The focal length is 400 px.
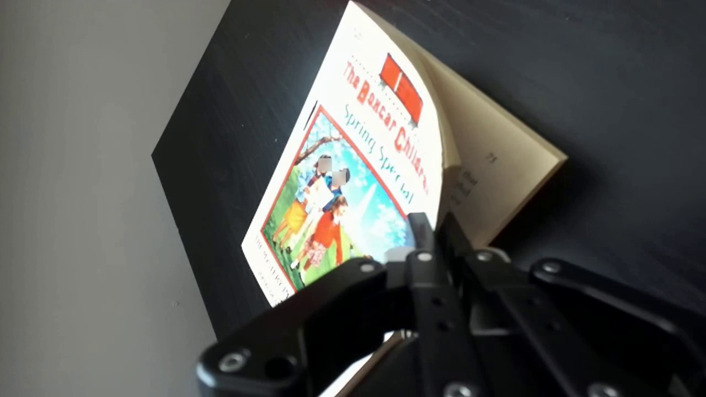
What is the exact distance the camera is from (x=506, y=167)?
190 mm

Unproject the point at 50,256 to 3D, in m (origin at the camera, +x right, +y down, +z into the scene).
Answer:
(-0.377, 0.069, 0.499)

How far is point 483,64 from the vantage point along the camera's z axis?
23.5cm

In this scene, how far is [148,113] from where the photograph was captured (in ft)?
2.127

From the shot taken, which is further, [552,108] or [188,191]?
[188,191]

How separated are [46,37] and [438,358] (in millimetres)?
708

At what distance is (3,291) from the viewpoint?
1.504 ft

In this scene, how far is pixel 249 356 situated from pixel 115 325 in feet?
1.798

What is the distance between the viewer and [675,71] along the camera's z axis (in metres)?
0.178

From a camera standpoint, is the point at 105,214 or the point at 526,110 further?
the point at 105,214

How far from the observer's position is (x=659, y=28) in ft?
0.599

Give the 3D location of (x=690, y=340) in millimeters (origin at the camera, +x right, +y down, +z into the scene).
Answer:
(76, 32, 92)

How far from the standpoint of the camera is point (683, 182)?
17.4 centimetres

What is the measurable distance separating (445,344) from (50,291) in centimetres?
56.8

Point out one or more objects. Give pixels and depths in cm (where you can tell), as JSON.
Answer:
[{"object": "inner printed page", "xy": [496, 149], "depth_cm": 19.3}, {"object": "Boxcar Children Spring Special", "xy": [380, 127]}]

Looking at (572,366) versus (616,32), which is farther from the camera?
(616,32)

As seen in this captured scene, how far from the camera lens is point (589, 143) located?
0.197 metres

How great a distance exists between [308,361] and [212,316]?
1.131 feet
